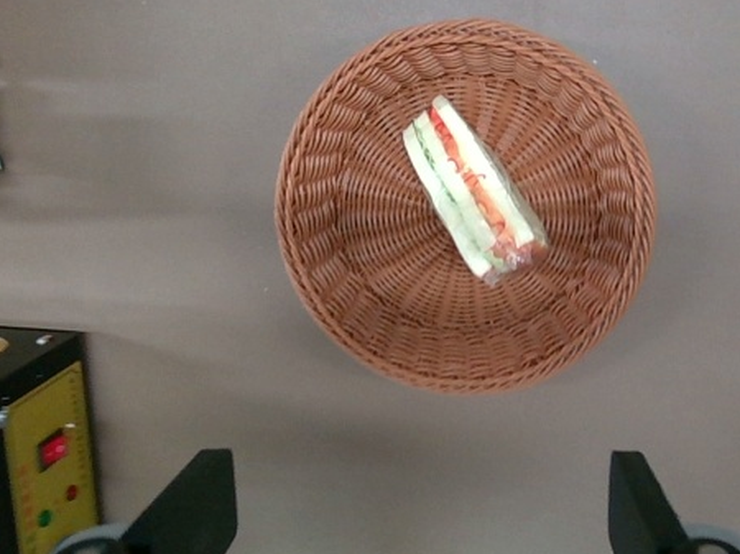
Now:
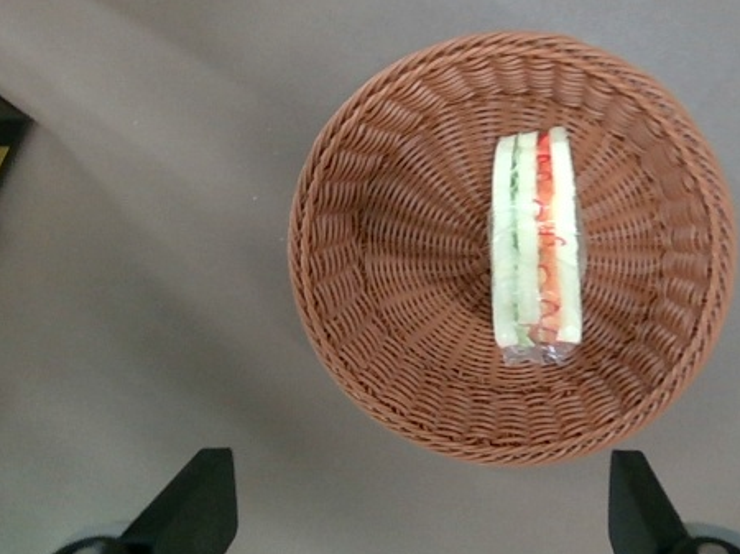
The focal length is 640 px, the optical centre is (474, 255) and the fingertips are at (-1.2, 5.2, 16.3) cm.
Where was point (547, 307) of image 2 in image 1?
[497, 228]
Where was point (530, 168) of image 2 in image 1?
[434, 139]
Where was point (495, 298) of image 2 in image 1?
[458, 244]
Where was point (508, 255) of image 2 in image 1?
[451, 209]
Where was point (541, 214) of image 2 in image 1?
[458, 166]
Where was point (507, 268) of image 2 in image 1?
[454, 219]
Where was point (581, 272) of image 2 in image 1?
[510, 189]
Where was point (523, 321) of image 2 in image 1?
[485, 248]
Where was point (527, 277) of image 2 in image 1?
[471, 216]
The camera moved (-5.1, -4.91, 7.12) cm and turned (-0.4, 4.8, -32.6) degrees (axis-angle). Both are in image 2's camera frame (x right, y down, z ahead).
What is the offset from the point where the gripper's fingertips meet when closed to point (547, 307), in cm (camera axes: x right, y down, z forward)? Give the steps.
Match in image 1: (497, 228)
Lens distortion: small
Corrected for the turn = (497, 228) rotated by (0.4, -4.8, 32.6) degrees = (458, 226)
Disparity in x = 458 - 547 = -89 px
Pixels from centre = 458 - 474 = -16 px
Depth = (focal length * move right - pixels from centre * move ahead) / disparity = (640 * (-5.1) - (-16) * 7.12) / (-89) = (-3264 - (-113.92)) / (-89) = -3150.08 / (-89) = 35.4 cm
Right of the camera = (x - centre x) * depth / focal length = (547 - 474) * 35.4 / 640 = 4.0 cm
Down from the camera = (y - centre y) * depth / focal length = (307 - 255) * 35.4 / 640 = 2.9 cm
From the fingertips = (right, down, depth) - fingertips = (4.0, 2.9, 35.4) - (-1.2, 5.2, 16.3) = (5.2, -2.3, 19.1) cm
Between the fingers? no
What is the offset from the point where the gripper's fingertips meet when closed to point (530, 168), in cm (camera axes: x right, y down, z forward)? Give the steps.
Match in image 1: (434, 139)
Lens distortion: small
Corrected for the turn = (434, 139) rotated by (0.4, -4.8, 32.6) degrees = (453, 116)
Disparity in x = 453 - 530 = -77 px
Pixels from centre = 453 - 474 = -21 px
Depth = (focal length * move right - pixels from centre * move ahead) / disparity = (640 * (-5.1) - (-21) * 7.12) / (-77) = (-3264 - (-149.52)) / (-77) = -3114.48 / (-77) = 40.4 cm
Right of the camera = (x - centre x) * depth / focal length = (530 - 474) * 40.4 / 640 = 3.5 cm
Down from the camera = (y - centre y) * depth / focal length = (168 - 255) * 40.4 / 640 = -5.5 cm
From the fingertips = (right, down, depth) - fingertips = (3.5, -5.5, 40.4) - (-1.2, 5.2, 16.3) = (4.7, -10.7, 24.1) cm
Between the fingers? no
